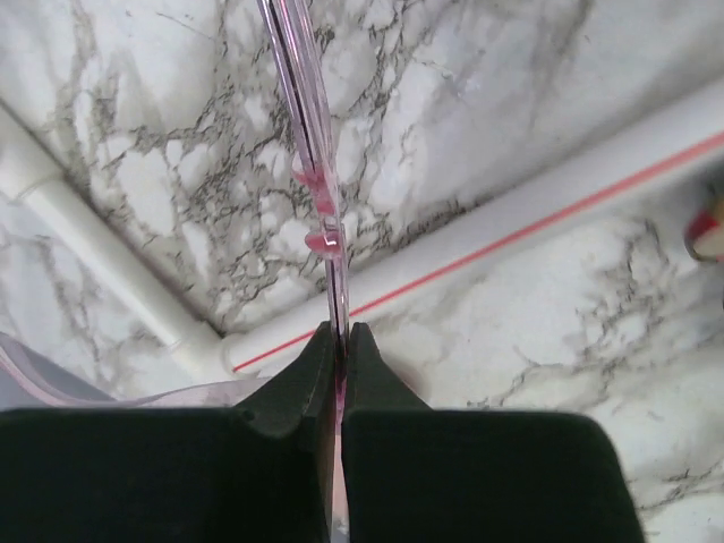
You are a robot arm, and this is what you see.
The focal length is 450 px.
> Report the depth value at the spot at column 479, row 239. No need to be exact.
7 in
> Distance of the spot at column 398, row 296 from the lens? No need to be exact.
8 in
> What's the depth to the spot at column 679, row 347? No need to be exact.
8 in
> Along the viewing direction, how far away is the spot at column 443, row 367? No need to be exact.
10 in
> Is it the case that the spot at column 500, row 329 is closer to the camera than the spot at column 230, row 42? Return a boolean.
False
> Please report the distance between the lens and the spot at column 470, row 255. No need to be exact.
7 in
